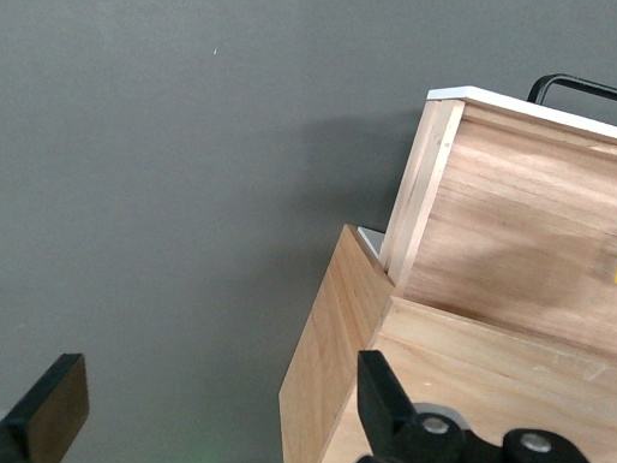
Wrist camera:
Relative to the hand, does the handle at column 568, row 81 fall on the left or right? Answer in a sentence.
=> The lateral correction needed for the handle at column 568, row 81 is to the right.
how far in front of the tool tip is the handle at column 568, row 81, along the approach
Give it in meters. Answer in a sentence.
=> Depth-wise, along the approach, the handle at column 568, row 81 lies in front of the fingers by 0.243 meters.
